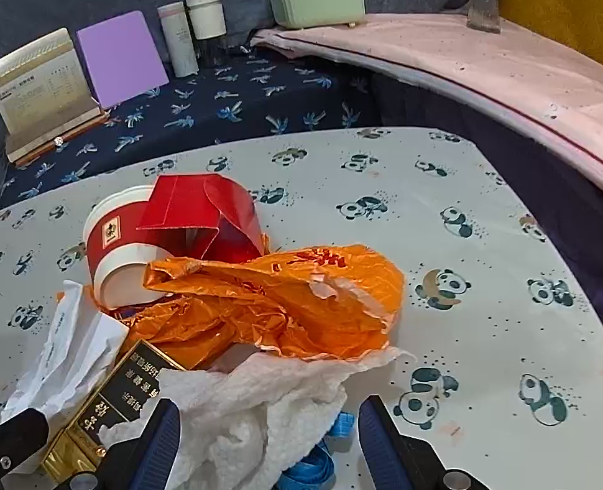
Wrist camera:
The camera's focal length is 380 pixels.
<question>does the point at (385, 481) sit closer to the lens than the point at (564, 349) does</question>
<answer>yes</answer>
<question>does the point at (460, 122) sit closer to the lens than the point at (584, 227) does</question>
<answer>no</answer>
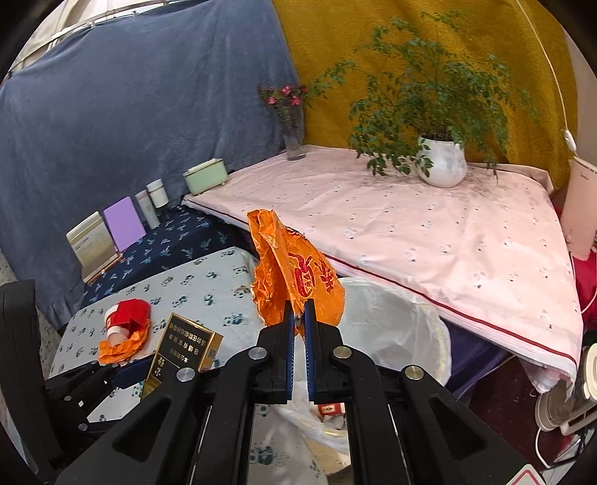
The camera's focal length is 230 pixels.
<question>does the point at (357, 60) sit closer to the lens than the point at (150, 351) does</question>
<answer>no</answer>
<question>does the point at (246, 135) sit closer to the lens than the point at (150, 227) does</question>
<answer>no</answer>
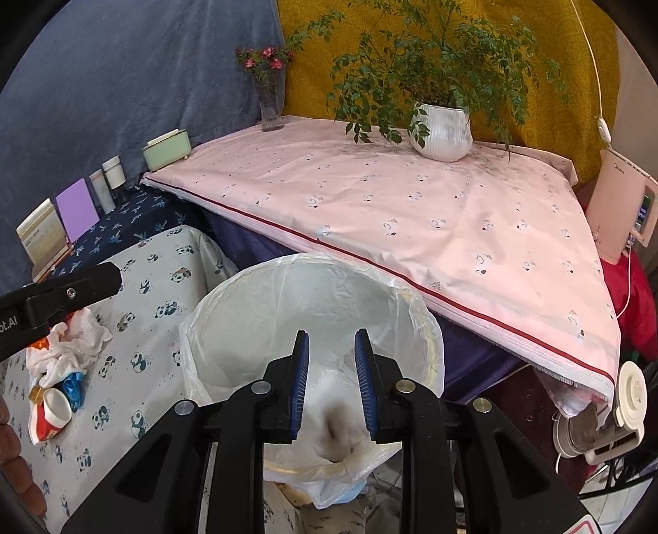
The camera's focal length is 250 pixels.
<question>does the point at (256, 239) sit closer to the lens than the point at (528, 370) does</question>
<answer>no</answer>
<question>does the point at (226, 160) sit closer to the lens than the point at (282, 178) does</question>
<answer>no</answer>
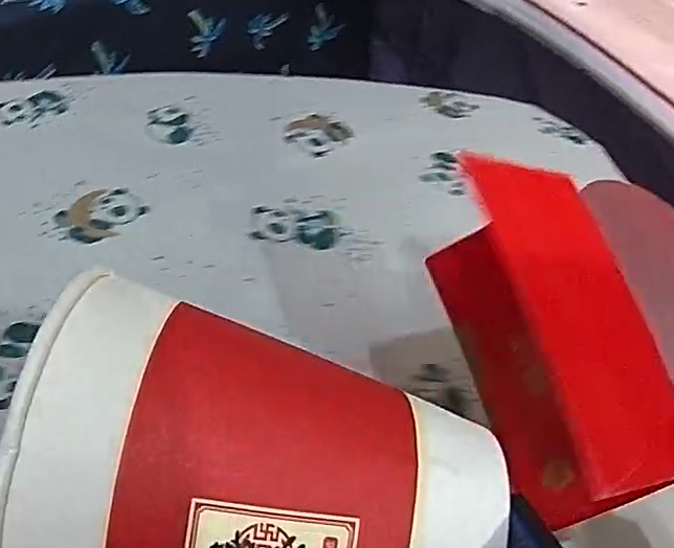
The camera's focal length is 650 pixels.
<question>does the point at (27, 210) sit closer to the lens than the point at (292, 129) does</question>
<answer>yes</answer>
<question>does the point at (425, 473) sit closer to the lens than the point at (170, 8) does</question>
<answer>yes</answer>
